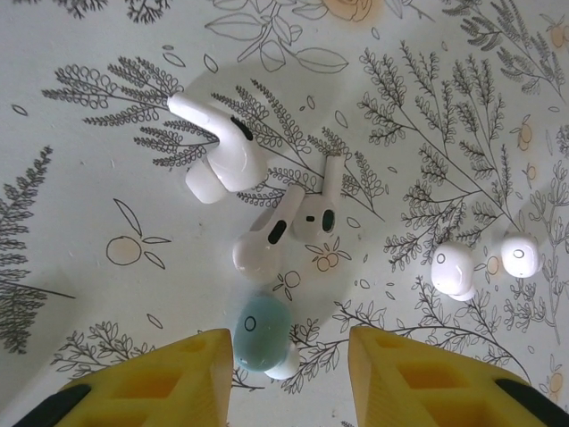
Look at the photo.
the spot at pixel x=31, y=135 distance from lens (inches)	3.3
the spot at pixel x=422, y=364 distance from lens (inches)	2.8
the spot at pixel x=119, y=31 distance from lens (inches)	3.6
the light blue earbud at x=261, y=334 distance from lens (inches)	4.0
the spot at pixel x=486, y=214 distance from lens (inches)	6.4
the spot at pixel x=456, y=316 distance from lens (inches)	6.1
